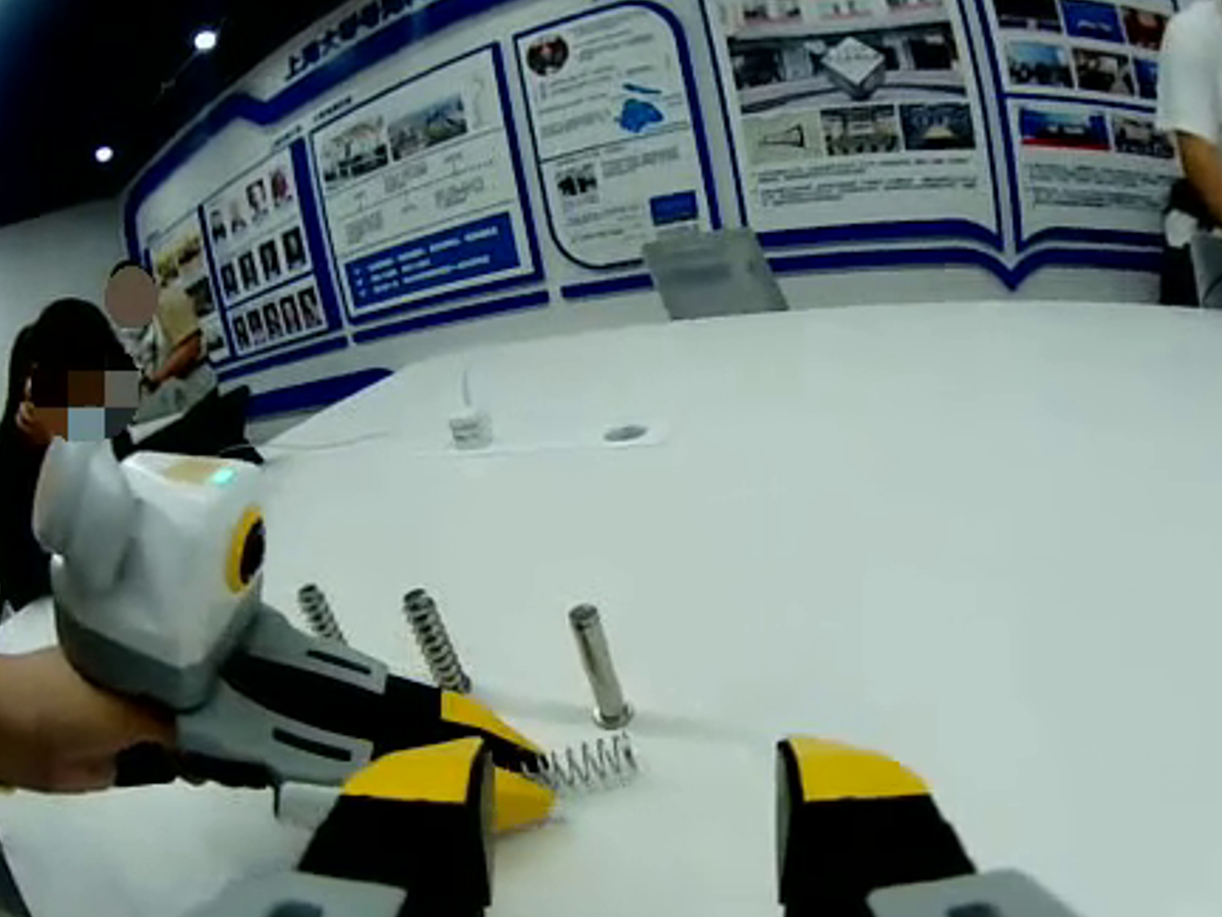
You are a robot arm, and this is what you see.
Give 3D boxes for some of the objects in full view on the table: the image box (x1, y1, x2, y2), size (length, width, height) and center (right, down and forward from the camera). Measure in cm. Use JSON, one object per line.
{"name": "silver metal bolt", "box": [569, 606, 634, 730], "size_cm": [1.5, 0.6, 5.7], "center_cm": [-0.4, 8.6, 22.7]}

